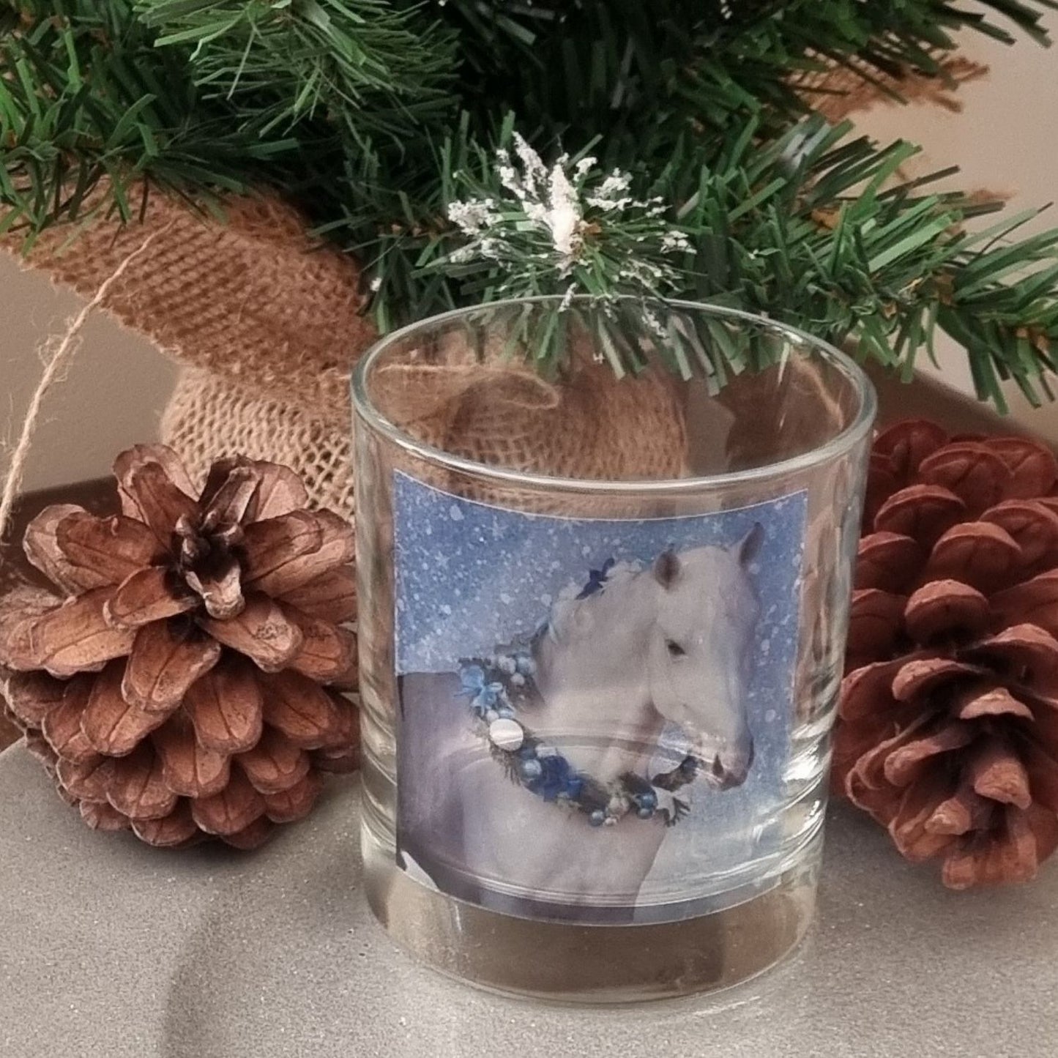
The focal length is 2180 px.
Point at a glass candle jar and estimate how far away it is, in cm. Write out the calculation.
Pixel: (602, 637)
Endpoints: (581, 996), (618, 304)
Size in pixels = sqrt((618 - 581)^2 + (996 - 304)^2) = 693 px
Actual size ≈ 10.4 cm
Depth = focal length * actual size / size in pixels = 2180 * 10.4 / 693 = 32.7 cm
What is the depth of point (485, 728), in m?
0.321
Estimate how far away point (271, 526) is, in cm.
34.9
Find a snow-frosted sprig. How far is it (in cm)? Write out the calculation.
Pixel: (560, 228)
Endpoints: (447, 206), (689, 251)
Size in pixels = sqrt((689 - 447)^2 + (251 - 206)^2) = 246 px
Actual size ≈ 3.7 cm
Depth = focal length * actual size / size in pixels = 2180 * 3.7 / 246 = 32.8 cm
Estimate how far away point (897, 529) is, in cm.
36.3
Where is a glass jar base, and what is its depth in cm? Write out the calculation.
Pixel: (594, 948)
Endpoints: (390, 936), (796, 941)
Size in pixels = sqrt((796 - 390)^2 + (941 - 936)^2) = 406 px
Actual size ≈ 6.2 cm
Depth = focal length * actual size / size in pixels = 2180 * 6.2 / 406 = 33.3 cm
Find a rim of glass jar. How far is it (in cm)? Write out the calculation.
Pixel: (622, 485)
Endpoints: (356, 404), (872, 417)
Size in pixels = sqrt((872 - 356)^2 + (417 - 404)^2) = 516 px
Actual size ≈ 7.5 cm
Depth = focal length * actual size / size in pixels = 2180 * 7.5 / 516 = 31.7 cm
